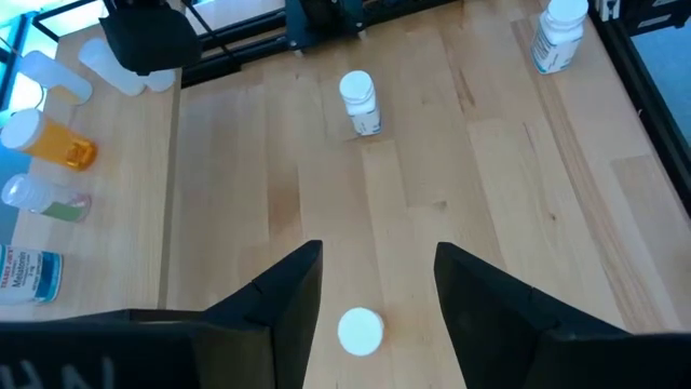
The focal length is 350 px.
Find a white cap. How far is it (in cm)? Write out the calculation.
Pixel: (357, 331)
Edges: (360, 307), (360, 356)
Span in pixels = 356 - 307 = 49 px
True span: about 4.5 cm
Depth = focal length * true span / span in pixels = 350 * 4.5 / 49 = 32.1 cm
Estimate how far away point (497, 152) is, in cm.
43.3
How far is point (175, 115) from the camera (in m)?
0.40
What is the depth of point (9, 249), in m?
0.31
